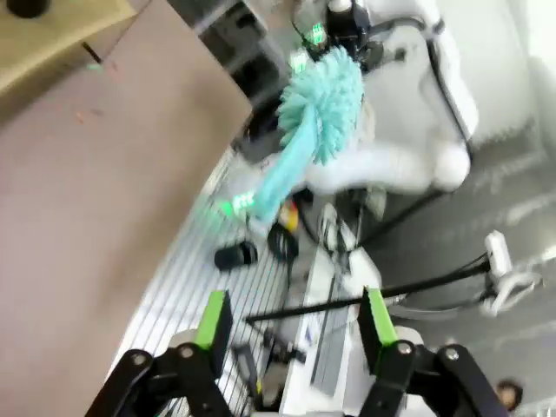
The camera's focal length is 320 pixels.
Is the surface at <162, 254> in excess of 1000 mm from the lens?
No.
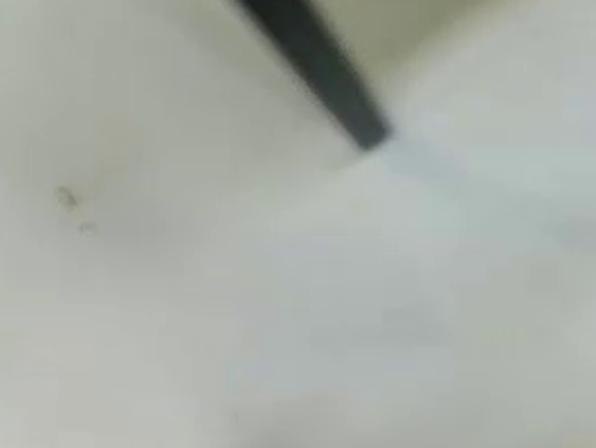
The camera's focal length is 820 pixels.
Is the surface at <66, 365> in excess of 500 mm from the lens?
No.
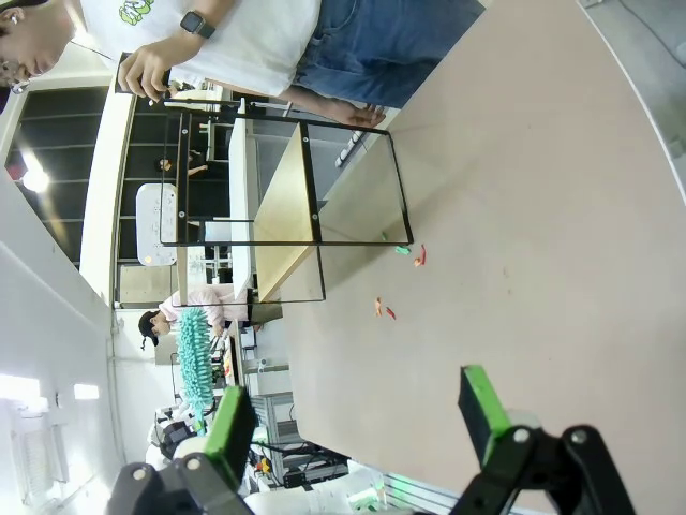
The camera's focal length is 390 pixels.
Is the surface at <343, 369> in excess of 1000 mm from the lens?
No.
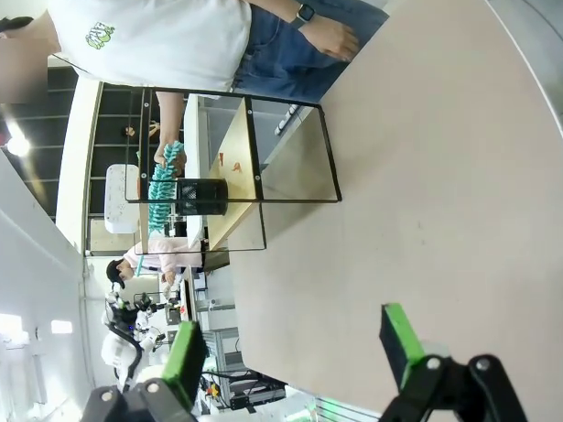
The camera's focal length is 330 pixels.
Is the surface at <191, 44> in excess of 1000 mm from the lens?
No.
